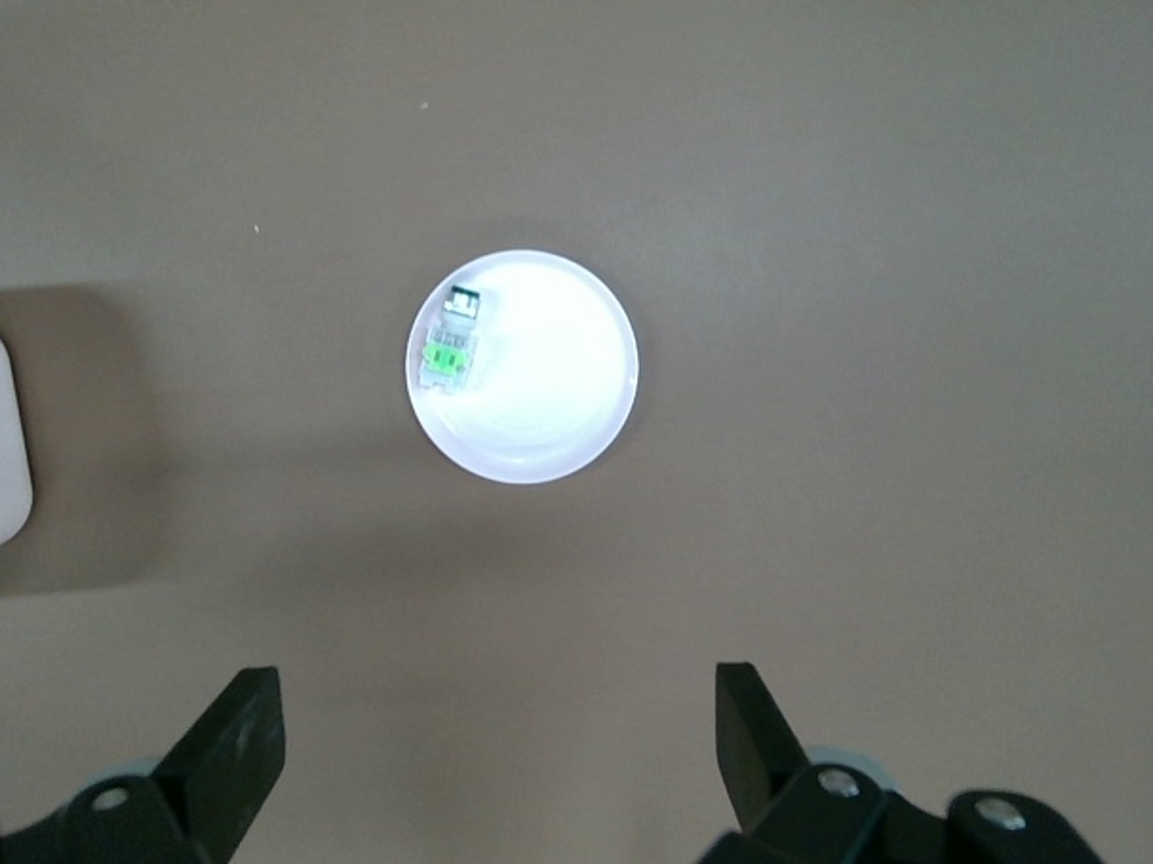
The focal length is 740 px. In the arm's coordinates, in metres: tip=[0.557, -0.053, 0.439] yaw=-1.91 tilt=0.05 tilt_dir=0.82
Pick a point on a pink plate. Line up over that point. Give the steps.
Pink plate: at (545, 408)
Going straight down, the gripper lands at: (555, 431)
Gap right in the image ≈ -0.009 m
Gap up in the image ≈ 0.018 m
Image right, in the arm's axes = (cos(yaw), sin(yaw)) = (cos(-1.91), sin(-1.91)) = (-0.333, -0.943)
Image up, in the arm's axes = (-sin(yaw), cos(yaw)) = (0.943, -0.333)
Move = gap right · image right + gap up · image up = -0.009 · (-0.333, -0.943) + 0.018 · (0.943, -0.333) = (0.020, 0.002) m
Target = tip + move = (0.557, -0.053) + (0.020, 0.002) = (0.577, -0.051) m
Length of the move = √(0.020² + 0.002²) = 0.02010 m
Lined up to begin with (within 0.02 m)? 0.02010 ≥ 0.02, so no
